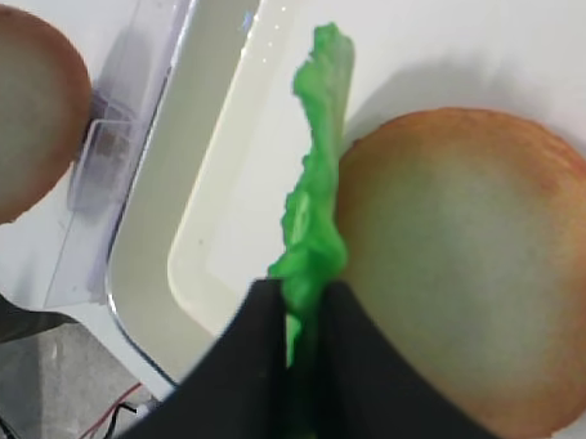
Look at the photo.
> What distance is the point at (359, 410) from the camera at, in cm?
7.5 cm
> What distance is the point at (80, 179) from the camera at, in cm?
29.2 cm
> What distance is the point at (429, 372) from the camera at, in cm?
18.5 cm
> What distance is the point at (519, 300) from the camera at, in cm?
16.9 cm
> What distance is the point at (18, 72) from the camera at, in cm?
24.2 cm
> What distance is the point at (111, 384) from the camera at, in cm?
158.0 cm
